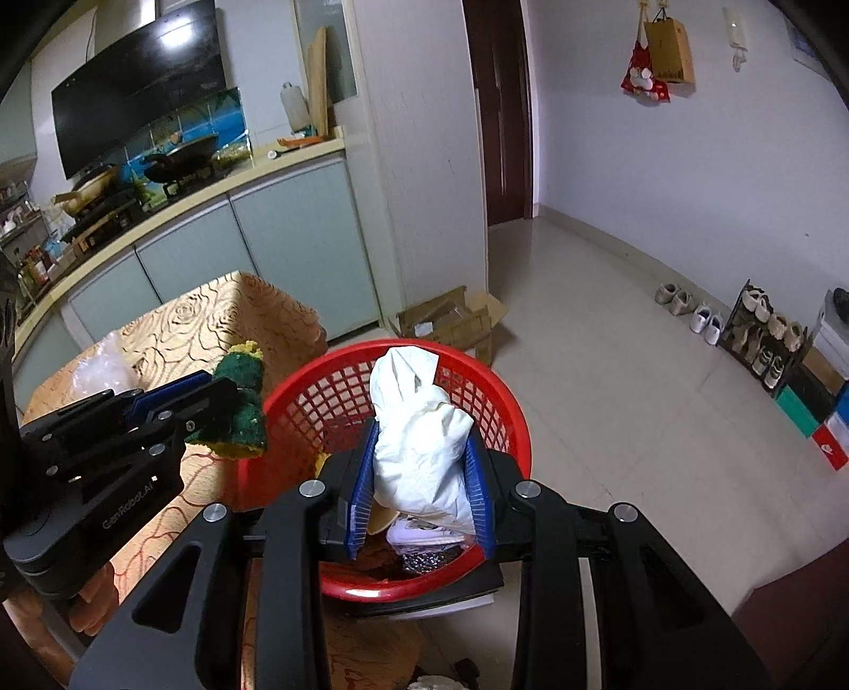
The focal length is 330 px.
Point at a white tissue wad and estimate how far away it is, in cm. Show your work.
Pixel: (423, 434)
Edge pixels: (377, 443), (466, 439)
Span in the image = sqrt((466 - 377)**2 + (443 - 439)**2) = 89 px
Physical span ~ 2.8 cm
Depth = focal length * physical span / span in the image = 330 * 2.8 / 89 = 10.4 cm
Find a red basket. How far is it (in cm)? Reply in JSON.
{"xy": [317, 411], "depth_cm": 27.9}
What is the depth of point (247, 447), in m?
0.14
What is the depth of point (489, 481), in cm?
8.0
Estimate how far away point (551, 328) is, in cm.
124.4
